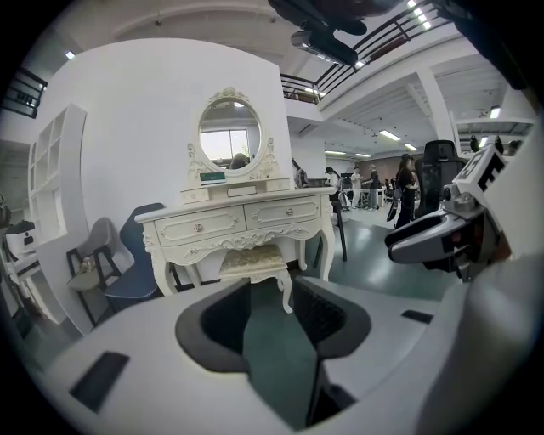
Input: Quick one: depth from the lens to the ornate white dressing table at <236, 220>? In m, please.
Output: 0.51 metres.
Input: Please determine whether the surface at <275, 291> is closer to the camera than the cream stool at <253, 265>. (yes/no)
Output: No.
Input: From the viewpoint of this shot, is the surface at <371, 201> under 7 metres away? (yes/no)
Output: Yes.
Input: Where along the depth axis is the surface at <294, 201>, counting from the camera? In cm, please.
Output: 56 centimetres.
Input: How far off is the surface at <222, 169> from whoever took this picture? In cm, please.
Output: 76 centimetres.
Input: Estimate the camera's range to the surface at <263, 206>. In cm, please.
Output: 53 centimetres.
